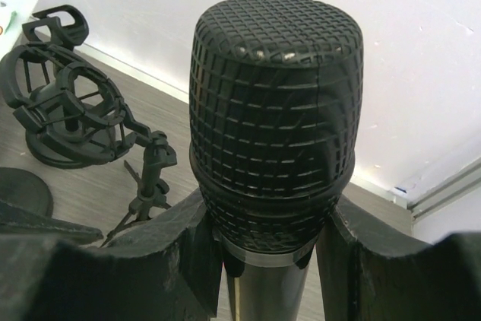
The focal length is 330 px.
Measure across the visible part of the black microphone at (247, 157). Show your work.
Actual span ≈ 4.7 cm
Edge pixels: (190, 155), (354, 161)
Span in pixels = √((354 − 190)² + (161 − 155)²) = 164 px
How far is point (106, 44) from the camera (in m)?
0.60
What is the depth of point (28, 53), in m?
0.22
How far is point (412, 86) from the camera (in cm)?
50.3
